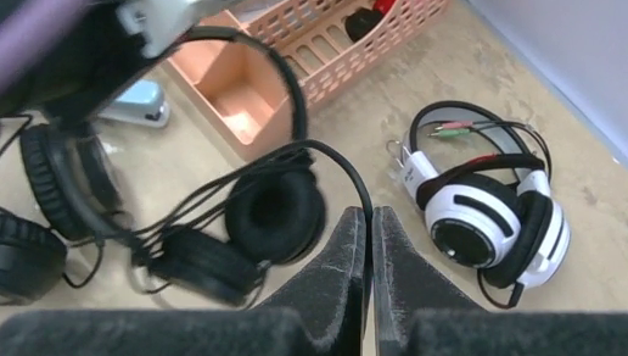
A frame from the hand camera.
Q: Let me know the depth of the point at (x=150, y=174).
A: 543 mm
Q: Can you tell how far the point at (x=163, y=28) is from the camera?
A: 220 mm
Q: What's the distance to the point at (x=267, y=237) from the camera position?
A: 350 mm
